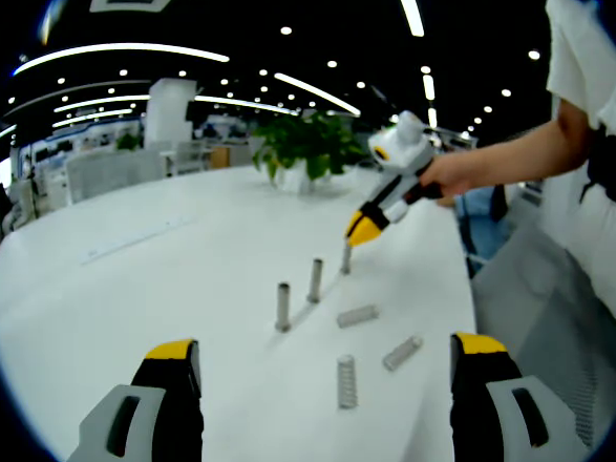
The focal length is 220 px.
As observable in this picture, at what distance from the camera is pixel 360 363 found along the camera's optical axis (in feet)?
0.608

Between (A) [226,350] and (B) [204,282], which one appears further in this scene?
(B) [204,282]

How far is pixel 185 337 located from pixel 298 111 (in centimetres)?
636.5

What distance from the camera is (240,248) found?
0.376 meters

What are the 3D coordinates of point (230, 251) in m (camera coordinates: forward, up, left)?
(0.361, -0.034, 0.132)

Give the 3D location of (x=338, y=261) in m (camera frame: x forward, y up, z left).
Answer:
(0.367, -0.052, -0.051)

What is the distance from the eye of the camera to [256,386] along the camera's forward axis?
0.503ft

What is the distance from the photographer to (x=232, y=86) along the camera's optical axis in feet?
15.546

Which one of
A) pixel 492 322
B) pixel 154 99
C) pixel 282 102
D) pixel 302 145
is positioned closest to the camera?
pixel 492 322

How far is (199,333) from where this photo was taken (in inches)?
7.76

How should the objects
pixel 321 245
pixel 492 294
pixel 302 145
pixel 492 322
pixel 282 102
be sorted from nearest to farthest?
pixel 492 322 < pixel 492 294 < pixel 321 245 < pixel 302 145 < pixel 282 102

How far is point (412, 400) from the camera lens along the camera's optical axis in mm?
140

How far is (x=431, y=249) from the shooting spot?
449 millimetres

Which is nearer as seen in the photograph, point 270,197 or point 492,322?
point 492,322

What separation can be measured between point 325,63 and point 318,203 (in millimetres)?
4588

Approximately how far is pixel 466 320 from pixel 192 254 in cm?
43.5

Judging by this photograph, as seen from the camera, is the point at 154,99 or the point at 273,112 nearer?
the point at 154,99

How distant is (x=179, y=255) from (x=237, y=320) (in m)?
0.181

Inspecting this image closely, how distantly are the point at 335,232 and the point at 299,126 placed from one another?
40.2 centimetres

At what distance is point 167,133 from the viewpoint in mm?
4127

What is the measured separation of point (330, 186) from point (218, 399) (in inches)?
35.30

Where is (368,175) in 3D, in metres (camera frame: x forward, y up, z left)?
(1.484, 0.387, -0.421)

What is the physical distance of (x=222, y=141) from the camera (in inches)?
193.91
